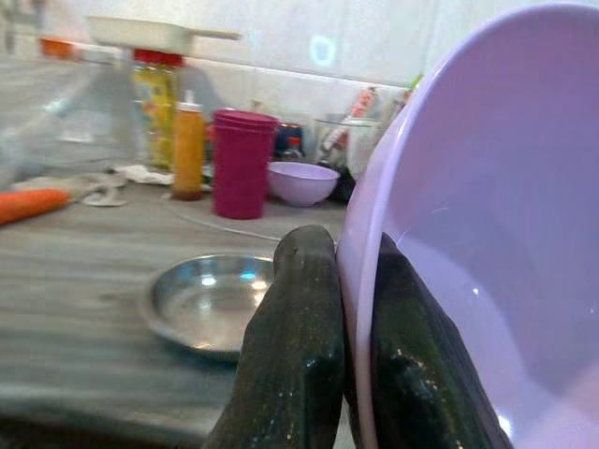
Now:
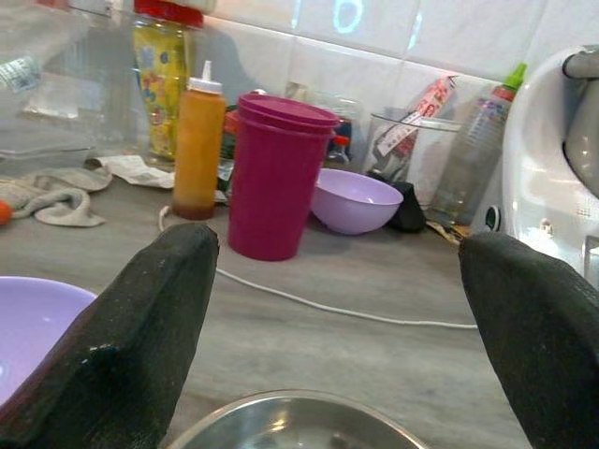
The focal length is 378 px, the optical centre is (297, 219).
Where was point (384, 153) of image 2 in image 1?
[327, 148]
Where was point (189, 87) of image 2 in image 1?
[177, 109]
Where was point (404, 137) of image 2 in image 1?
[340, 134]
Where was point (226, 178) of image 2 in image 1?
[210, 174]
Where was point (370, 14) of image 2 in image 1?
[308, 46]
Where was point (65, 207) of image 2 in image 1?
[99, 195]
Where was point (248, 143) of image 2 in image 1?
[220, 140]
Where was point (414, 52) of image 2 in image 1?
[344, 72]
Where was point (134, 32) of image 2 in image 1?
[132, 74]
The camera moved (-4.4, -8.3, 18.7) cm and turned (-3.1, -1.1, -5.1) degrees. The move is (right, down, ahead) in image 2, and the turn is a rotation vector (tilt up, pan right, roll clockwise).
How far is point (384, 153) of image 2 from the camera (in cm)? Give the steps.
In image 1: (327, 148)
Lens distortion: small
Corrected for the turn = (327, 148) rotated by (3.1, 1.1, 5.1) degrees = (342, 130)
Disparity in x = 342 − 384 = -42 px
Pixels from centre = 342 − 297 = 45 px
Depth = (focal length × move right − pixels from centre × move ahead) ÷ disparity = (378 × (-4.4) − 45 × 18.7) ÷ (-42) = (-1663.2 − 841.5) ÷ (-42) = -2504.7 ÷ (-42) = 59.6 cm
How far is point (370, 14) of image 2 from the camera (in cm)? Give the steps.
In image 1: (308, 46)
Lens distortion: small
Corrected for the turn = (308, 46) rotated by (3.1, 1.1, 5.1) degrees = (332, 22)
Disparity in x = 332 − 370 = -38 px
Pixels from centre = 332 − 297 = 35 px
Depth = (focal length × move right − pixels from centre × move ahead) ÷ disparity = (378 × (-4.4) − 35 × 18.7) ÷ (-38) = (-1663.2 − 654.5) ÷ (-38) = -2317.7 ÷ (-38) = 61.0 cm
